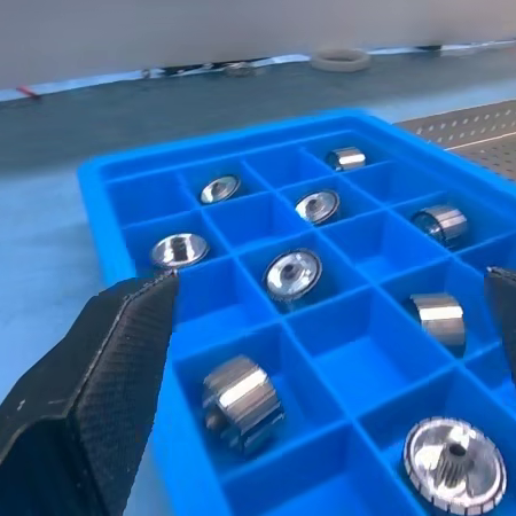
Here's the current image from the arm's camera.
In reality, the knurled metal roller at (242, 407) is 35 mm wide.
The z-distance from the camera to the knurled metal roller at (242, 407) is 175 mm.
